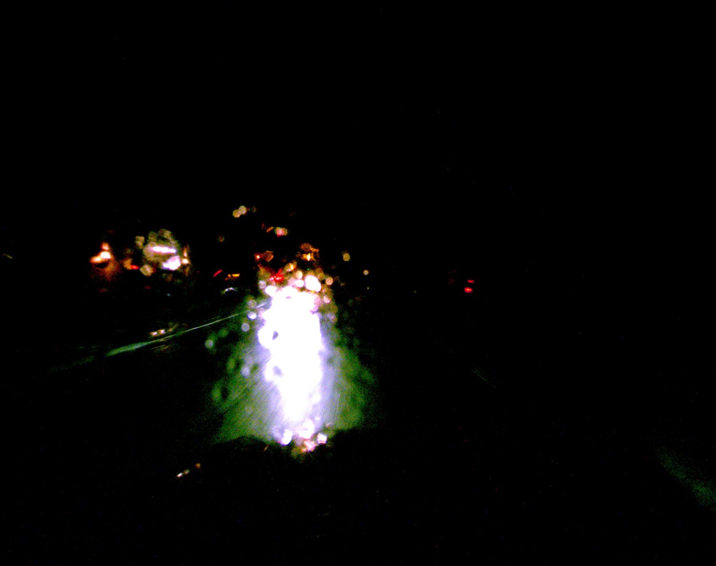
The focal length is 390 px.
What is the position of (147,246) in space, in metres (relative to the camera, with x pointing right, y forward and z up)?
(-17.83, 32.30, 3.03)

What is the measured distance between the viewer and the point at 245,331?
41.9ft

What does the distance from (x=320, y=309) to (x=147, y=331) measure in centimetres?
1200

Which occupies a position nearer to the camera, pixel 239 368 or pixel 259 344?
pixel 239 368

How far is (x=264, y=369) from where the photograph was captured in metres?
6.97

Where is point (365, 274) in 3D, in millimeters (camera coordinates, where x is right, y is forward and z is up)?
(679, 45076, 1032)

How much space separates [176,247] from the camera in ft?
118

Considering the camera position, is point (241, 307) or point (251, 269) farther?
point (251, 269)

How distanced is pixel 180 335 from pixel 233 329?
5.40ft

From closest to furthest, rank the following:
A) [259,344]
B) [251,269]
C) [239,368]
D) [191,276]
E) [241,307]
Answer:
1. [239,368]
2. [259,344]
3. [241,307]
4. [251,269]
5. [191,276]

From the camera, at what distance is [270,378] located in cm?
643

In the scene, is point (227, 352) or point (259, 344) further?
point (259, 344)

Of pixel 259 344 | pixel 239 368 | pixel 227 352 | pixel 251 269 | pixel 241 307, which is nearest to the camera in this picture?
pixel 239 368

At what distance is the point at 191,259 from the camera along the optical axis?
3835cm

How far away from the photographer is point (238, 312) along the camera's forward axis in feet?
76.7

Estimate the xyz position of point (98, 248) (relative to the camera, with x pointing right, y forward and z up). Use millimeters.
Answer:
(-18852, 27818, 2459)

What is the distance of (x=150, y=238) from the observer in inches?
1291

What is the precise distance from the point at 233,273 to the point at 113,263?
88.7 ft

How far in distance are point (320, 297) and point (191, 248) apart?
2006 cm

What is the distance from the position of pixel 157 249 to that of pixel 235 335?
25911 millimetres

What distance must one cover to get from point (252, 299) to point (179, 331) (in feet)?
54.2

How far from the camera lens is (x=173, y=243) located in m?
35.7

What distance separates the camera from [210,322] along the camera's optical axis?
15585mm
